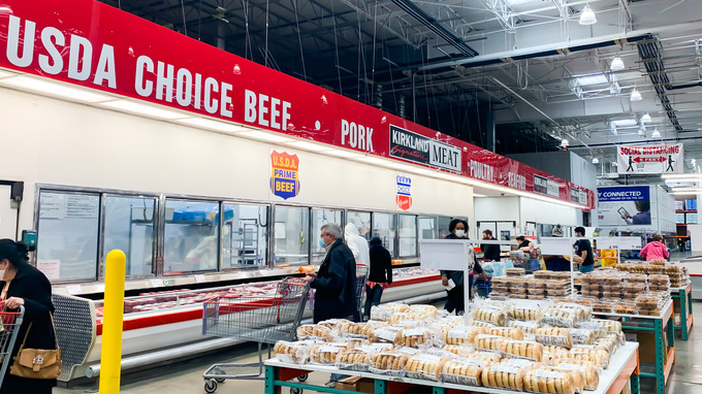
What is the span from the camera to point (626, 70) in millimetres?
14435

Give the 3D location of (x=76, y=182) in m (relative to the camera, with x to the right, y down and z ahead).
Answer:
(-2.79, -0.15, 5.59)

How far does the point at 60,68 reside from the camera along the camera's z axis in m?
4.49

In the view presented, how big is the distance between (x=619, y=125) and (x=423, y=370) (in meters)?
23.8

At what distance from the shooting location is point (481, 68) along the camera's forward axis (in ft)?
53.5

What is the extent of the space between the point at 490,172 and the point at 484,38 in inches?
133

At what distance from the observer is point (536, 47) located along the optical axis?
12609 millimetres

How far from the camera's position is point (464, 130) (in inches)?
868

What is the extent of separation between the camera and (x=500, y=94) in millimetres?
19536

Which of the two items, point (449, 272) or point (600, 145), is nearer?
point (449, 272)

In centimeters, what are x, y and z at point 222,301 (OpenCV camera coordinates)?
(-121, 99, 512)

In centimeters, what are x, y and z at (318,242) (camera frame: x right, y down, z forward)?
(-54, 76, 901)

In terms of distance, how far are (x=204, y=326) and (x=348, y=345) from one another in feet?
7.60

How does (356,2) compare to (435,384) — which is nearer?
(435,384)

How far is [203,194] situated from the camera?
702 cm

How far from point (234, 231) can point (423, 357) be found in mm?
5033

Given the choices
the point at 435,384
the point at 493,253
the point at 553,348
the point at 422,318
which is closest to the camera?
the point at 435,384

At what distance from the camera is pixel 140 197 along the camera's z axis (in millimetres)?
6264

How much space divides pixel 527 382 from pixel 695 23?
11448 millimetres

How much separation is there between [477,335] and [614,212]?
2025cm

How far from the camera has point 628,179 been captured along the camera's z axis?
1465 inches

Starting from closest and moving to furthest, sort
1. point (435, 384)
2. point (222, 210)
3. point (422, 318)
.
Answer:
point (435, 384), point (422, 318), point (222, 210)

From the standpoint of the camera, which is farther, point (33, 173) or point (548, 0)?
point (548, 0)
